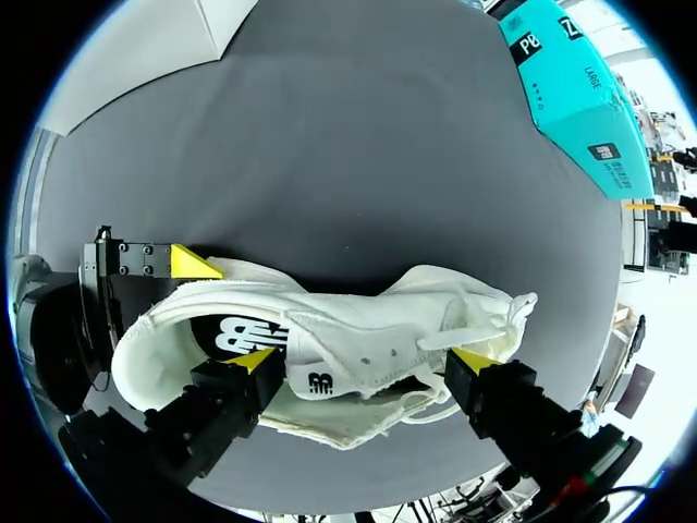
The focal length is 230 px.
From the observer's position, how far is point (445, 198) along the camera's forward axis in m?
0.19

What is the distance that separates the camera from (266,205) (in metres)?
0.16

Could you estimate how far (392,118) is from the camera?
0.554 feet

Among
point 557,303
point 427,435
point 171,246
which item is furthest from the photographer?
point 557,303

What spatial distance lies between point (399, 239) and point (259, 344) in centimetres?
13.2

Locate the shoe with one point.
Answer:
(359,328)

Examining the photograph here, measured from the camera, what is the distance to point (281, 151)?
0.15 metres

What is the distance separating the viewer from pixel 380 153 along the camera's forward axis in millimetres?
171

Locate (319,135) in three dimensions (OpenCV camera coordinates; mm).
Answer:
(-36, -106, 159)

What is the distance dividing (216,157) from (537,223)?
0.35 meters

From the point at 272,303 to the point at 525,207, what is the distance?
27.5 cm

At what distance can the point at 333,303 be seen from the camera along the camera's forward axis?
0.392 feet

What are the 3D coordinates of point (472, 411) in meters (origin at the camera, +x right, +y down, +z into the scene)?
(0.042, 0.057, 0.070)

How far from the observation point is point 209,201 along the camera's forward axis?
0.15 metres

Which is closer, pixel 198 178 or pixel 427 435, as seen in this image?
pixel 198 178

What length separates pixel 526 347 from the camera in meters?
0.25

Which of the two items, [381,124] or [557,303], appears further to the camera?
[557,303]

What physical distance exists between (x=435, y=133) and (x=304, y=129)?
11.7 cm
